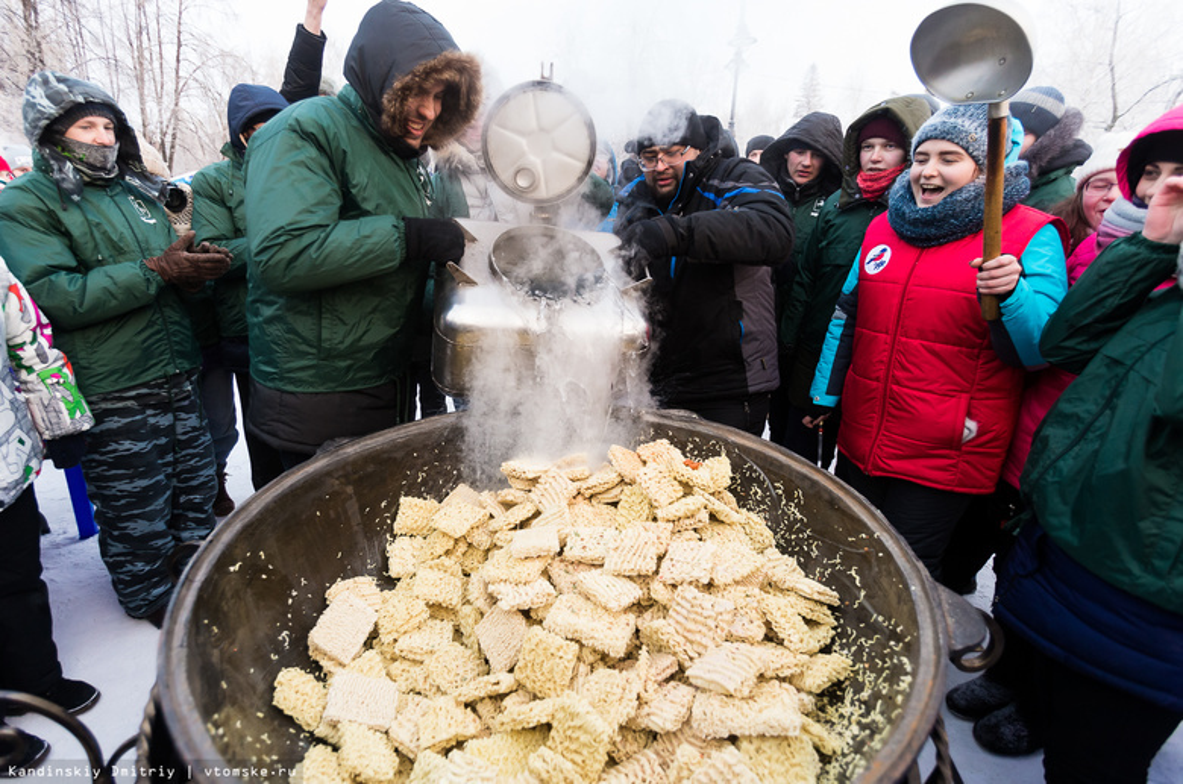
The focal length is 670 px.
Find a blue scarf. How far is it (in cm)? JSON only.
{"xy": [950, 208], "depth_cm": 147.7}
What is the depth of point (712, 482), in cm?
146.0
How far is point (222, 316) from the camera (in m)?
2.224
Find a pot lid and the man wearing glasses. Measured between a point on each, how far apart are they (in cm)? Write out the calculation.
Pot lid: at (539, 143), depth ≈ 152.3 cm
Man wearing glasses: at (706, 267), depth ≈ 182.4 cm
Gap in the image plane ≈ 48.7 cm
Depth gap = 182.4 − 152.3 = 30.1 cm
Distance = √(gap in the image plane² + depth gap²) = √(48.7² + 30.1²) = 57.3 cm
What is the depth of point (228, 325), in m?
2.236
